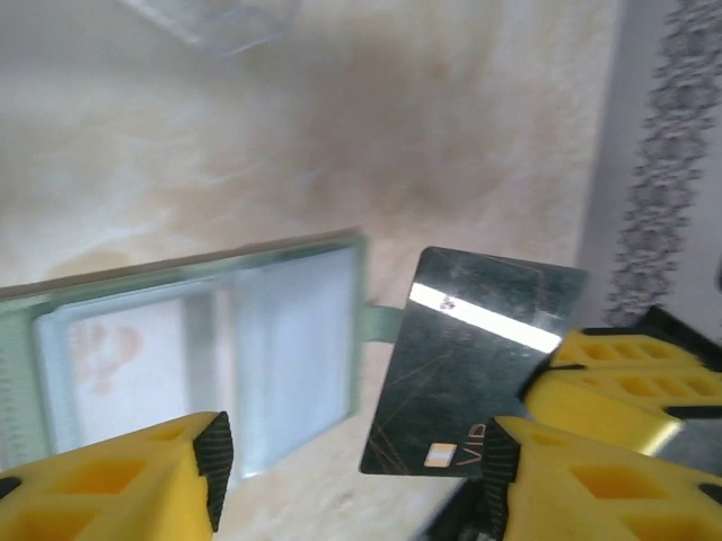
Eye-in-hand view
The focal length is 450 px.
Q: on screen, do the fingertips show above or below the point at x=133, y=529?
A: Above.
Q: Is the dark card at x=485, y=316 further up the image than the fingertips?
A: Yes.
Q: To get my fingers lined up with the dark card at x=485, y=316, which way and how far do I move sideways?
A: Right by 4cm.
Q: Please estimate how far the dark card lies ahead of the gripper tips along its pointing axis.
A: Around 4cm.
